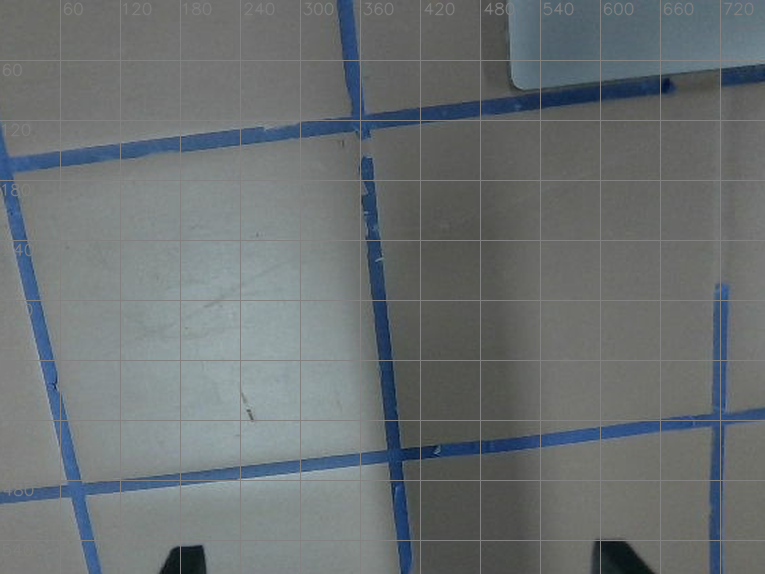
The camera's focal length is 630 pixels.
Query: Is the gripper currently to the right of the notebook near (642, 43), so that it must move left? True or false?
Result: False
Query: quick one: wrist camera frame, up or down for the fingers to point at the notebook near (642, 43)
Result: Up
